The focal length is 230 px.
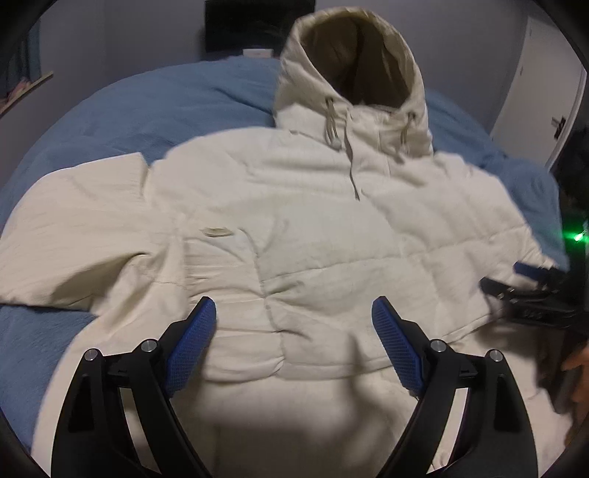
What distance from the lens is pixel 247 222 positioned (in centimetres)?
20.6

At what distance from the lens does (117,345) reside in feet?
0.27

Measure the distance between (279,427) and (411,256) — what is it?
0.19 meters

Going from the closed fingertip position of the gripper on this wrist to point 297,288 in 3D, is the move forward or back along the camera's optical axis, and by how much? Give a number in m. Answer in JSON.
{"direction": "forward", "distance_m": 0.046}

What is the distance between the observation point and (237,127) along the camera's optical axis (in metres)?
0.33

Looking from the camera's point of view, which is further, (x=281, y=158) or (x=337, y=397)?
(x=281, y=158)

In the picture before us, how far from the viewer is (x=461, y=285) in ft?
0.62

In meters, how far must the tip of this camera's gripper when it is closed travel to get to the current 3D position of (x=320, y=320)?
0.04

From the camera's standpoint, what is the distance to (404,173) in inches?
11.21

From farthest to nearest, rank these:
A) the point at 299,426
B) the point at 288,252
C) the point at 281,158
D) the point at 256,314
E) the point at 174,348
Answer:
1. the point at 281,158
2. the point at 288,252
3. the point at 256,314
4. the point at 299,426
5. the point at 174,348

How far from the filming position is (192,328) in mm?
87

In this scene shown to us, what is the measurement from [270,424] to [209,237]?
0.15m

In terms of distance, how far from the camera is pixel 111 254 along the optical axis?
11.7cm

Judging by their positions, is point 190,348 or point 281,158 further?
point 281,158

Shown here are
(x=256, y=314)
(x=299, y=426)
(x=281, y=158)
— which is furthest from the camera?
(x=281, y=158)

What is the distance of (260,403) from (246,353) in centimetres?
3.6

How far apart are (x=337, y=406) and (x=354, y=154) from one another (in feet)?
0.90

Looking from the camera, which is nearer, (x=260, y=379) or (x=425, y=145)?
(x=260, y=379)

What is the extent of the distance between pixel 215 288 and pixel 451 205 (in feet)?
0.95

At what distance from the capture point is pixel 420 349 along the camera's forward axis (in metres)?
0.07

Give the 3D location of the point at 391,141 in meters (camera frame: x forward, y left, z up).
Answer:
(0.283, -0.138, 0.144)

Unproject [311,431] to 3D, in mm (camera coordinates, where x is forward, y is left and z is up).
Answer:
(94, -9, -106)

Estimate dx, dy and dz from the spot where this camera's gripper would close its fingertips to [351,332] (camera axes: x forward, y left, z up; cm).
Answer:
(2.8, -4.3, -3.4)

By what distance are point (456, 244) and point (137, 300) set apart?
1.018 ft

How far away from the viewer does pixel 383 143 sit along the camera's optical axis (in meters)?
0.29

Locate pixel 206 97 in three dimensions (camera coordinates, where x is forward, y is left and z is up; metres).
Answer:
(0.397, 0.194, 0.316)

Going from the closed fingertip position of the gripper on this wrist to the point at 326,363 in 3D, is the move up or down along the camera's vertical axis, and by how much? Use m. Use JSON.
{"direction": "down", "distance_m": 0.047}
